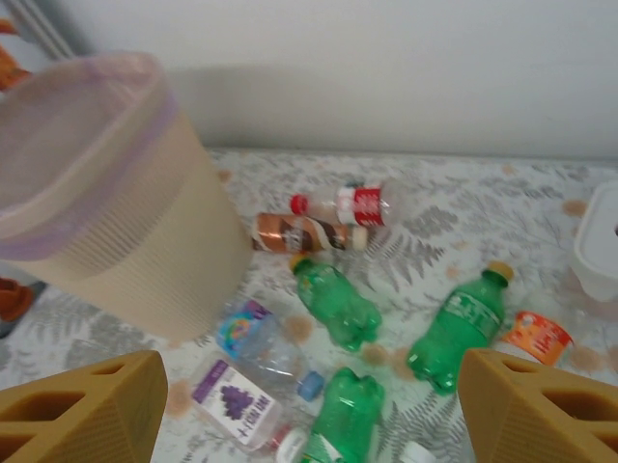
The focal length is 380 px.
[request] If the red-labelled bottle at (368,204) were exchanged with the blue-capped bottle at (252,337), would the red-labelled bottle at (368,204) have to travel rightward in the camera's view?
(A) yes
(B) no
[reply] (B) no
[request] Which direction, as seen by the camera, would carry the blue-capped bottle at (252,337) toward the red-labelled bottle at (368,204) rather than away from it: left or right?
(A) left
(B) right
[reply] (B) right
